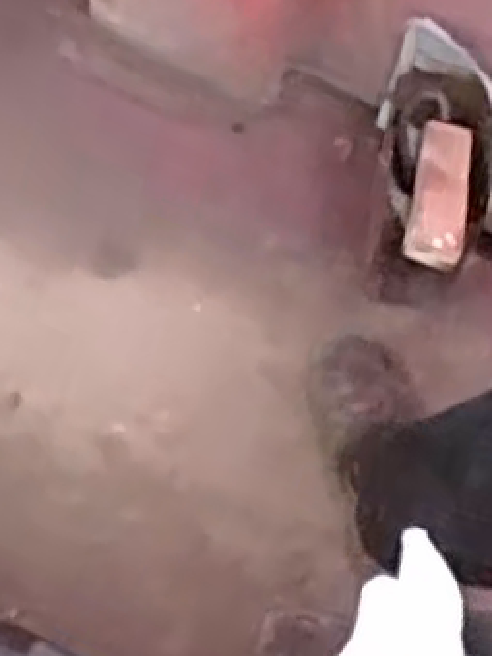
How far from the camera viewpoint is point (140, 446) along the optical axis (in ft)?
4.391

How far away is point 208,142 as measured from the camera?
4.812ft

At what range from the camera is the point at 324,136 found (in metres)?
1.460

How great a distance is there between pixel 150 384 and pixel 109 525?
180 mm

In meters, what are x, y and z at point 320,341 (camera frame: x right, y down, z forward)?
(0.091, 0.018, 1.444)

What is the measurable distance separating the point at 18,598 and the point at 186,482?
0.237 m

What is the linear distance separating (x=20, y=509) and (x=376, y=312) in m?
0.496

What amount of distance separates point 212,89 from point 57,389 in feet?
1.365

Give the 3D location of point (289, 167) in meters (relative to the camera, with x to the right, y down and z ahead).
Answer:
(0.053, -0.200, 1.465)

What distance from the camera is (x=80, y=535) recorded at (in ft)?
4.209

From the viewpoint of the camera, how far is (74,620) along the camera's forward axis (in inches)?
50.04

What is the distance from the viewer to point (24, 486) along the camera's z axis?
1.278 m

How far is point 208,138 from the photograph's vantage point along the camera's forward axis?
1.473 meters

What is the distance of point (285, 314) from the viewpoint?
1435 mm

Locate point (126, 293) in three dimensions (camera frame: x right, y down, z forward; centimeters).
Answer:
(-14.5, -4.2, 139.5)

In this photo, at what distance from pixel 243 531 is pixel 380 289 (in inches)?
12.79

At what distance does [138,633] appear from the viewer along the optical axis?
1.281 metres

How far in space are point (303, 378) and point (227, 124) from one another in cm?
33.5
